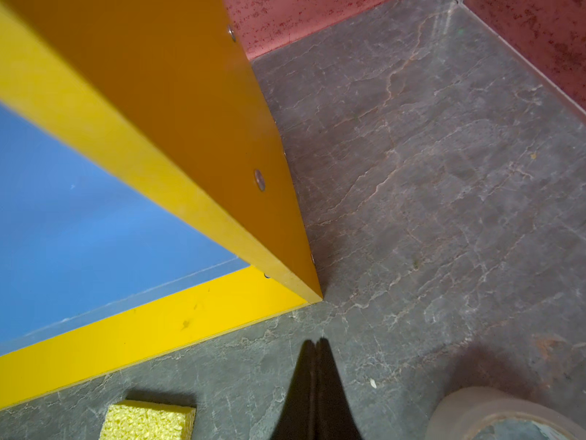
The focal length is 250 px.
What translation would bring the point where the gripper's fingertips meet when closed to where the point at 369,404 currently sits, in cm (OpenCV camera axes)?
(5.3, 8.4, 9.2)

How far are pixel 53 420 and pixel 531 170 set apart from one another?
50.9 cm

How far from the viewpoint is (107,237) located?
0.137m

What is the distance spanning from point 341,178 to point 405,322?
5.72 inches

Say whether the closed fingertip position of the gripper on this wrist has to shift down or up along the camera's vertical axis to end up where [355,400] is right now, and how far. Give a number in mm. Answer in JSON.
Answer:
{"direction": "down", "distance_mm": 83}

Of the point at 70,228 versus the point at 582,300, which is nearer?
the point at 70,228

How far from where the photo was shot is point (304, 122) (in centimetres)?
31.3

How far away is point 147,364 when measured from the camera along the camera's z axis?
25.4 cm

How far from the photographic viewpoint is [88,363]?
265 millimetres

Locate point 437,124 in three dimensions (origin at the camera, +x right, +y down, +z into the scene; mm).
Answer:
(161, -99, 260)

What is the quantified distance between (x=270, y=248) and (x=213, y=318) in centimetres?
16.5

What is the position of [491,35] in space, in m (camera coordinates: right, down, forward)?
(0.248, -0.216, 0.283)

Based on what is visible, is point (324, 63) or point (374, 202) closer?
point (374, 202)

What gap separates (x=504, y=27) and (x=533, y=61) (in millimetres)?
70

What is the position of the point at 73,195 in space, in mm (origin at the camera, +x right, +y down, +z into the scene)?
(-126, -13, 152)

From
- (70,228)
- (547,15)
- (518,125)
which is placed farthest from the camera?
(547,15)

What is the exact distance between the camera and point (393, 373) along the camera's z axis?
190 mm

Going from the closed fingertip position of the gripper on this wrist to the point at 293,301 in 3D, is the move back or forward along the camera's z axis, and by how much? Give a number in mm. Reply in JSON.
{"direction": "forward", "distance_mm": 132}

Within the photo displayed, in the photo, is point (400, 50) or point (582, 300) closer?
point (582, 300)

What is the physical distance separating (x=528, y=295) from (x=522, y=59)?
0.329m

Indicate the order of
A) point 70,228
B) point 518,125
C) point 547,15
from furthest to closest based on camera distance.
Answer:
1. point 547,15
2. point 518,125
3. point 70,228

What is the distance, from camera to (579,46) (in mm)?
249

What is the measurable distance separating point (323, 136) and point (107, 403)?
1.104 ft

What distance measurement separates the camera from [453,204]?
22.4 cm

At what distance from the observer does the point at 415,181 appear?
243mm

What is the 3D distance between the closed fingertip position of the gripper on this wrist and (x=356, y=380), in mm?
131

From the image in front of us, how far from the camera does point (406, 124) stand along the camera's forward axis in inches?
10.64
